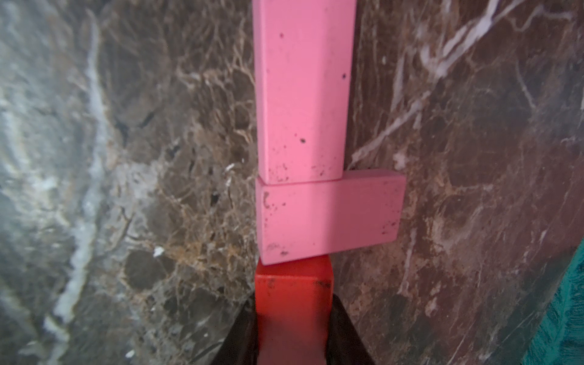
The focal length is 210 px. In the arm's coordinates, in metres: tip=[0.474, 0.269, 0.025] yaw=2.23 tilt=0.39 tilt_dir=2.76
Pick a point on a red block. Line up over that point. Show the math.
Red block: at (294, 283)
Going straight down, the gripper lands at: (290, 304)
Offset right in the image ≈ -0.003 m
Offset up in the image ≈ 0.022 m
Image right, in the arm's axes = (cos(yaw), sin(yaw)) = (cos(2.23), sin(2.23)) = (-0.612, 0.790)
Image up, in the arm's axes = (-sin(yaw), cos(yaw)) = (-0.790, -0.612)
Move = offset right × image right + offset up × image up = -0.003 × (-0.612, 0.790) + 0.022 × (-0.790, -0.612) = (-0.016, -0.016) m
Goal = tip + move = (0.474, 0.269) + (-0.016, -0.016) = (0.458, 0.253) m
Distance to move = √((-0.016)² + (-0.016)²) = 0.023 m
Lined up already (within 0.02 m)? 0.023 ≥ 0.02, so no
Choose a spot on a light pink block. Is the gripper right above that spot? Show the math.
Light pink block: at (328, 214)
Going straight down, the gripper lands at: (290, 304)
Offset right in the image ≈ 0.012 m
Offset up in the image ≈ 0.044 m
Image right, in the arm's axes = (cos(yaw), sin(yaw)) = (cos(2.23), sin(2.23)) = (-0.612, 0.790)
Image up, in the arm's axes = (-sin(yaw), cos(yaw)) = (-0.790, -0.612)
Move = offset right × image right + offset up × image up = 0.012 × (-0.612, 0.790) + 0.044 × (-0.790, -0.612) = (-0.042, -0.017) m
Goal = tip + move = (0.474, 0.269) + (-0.042, -0.017) = (0.432, 0.252) m
Distance to move = √((-0.042)² + (-0.017)²) = 0.045 m
Lined up (within 0.02 m)? 0.045 ≥ 0.02, so no
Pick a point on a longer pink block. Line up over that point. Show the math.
Longer pink block: at (303, 91)
Going straight down, the gripper lands at: (290, 304)
Offset right in the image ≈ 0.000 m
Offset up in the image ≈ 0.083 m
Image right, in the arm's axes = (cos(yaw), sin(yaw)) = (cos(2.23), sin(2.23)) = (-0.612, 0.790)
Image up, in the arm's axes = (-sin(yaw), cos(yaw)) = (-0.790, -0.612)
Move = offset right × image right + offset up × image up = 0.000 × (-0.612, 0.790) + 0.083 × (-0.790, -0.612) = (-0.066, -0.051) m
Goal = tip + move = (0.474, 0.269) + (-0.066, -0.051) = (0.408, 0.218) m
Distance to move = √((-0.066)² + (-0.051)²) = 0.083 m
Lined up already (within 0.02 m)? 0.083 ≥ 0.02, so no
